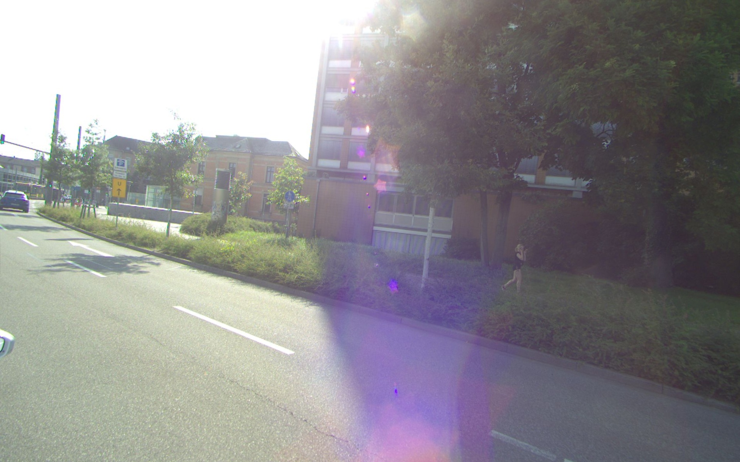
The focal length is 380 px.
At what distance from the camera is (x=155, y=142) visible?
14.2 metres

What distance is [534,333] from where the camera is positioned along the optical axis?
594cm

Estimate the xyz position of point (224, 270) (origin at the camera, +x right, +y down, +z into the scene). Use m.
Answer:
(-4.25, 0.80, 10.94)

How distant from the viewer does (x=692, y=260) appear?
1748cm

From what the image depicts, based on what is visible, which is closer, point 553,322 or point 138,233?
point 553,322

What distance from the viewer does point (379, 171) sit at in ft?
135

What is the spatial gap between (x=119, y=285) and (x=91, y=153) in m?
19.5

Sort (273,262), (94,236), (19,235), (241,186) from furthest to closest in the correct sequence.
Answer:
(241,186) → (94,236) → (19,235) → (273,262)

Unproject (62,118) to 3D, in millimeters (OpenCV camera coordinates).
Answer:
(-24512, -9391, 30109)

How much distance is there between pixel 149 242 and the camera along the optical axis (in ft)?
49.4

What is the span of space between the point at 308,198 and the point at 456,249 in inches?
409

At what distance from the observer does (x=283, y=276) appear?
9306mm

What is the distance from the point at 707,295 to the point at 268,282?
1714cm

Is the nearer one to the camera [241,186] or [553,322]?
[553,322]

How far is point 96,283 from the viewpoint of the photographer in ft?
24.4

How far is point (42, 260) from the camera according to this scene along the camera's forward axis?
9.34m

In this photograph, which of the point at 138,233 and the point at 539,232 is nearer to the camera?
the point at 138,233

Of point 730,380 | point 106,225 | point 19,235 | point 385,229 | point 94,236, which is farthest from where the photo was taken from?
point 385,229

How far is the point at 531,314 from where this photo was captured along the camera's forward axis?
6.22m

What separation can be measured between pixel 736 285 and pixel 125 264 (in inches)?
938

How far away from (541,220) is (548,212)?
1.64 meters

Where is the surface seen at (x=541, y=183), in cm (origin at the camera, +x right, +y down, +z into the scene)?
(1656, -546, 3702)

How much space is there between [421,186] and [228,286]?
504 centimetres
